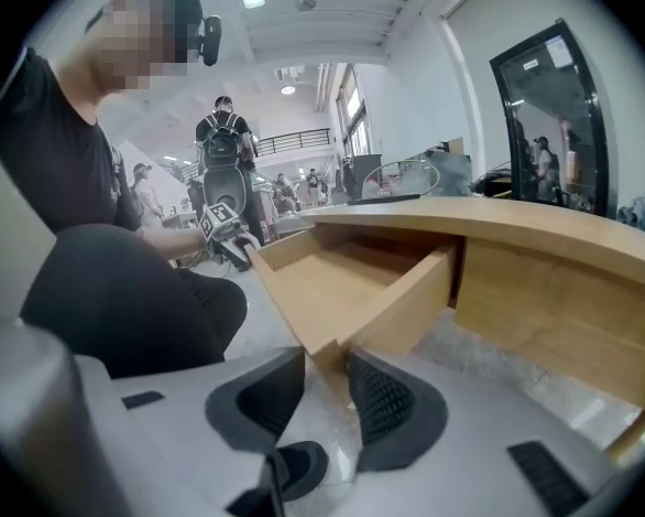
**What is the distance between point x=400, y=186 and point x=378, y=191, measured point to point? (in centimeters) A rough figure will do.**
About 43 centimeters.

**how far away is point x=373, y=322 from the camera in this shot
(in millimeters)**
Its depth is about 108 millimeters.

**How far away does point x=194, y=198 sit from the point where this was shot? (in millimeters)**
Approximately 2684 millimeters.

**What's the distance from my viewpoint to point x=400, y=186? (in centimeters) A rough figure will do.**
About 160 centimeters from the camera.

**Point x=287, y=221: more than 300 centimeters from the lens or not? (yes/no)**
No.

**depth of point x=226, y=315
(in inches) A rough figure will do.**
The camera is 14 inches from point x=226, y=315.

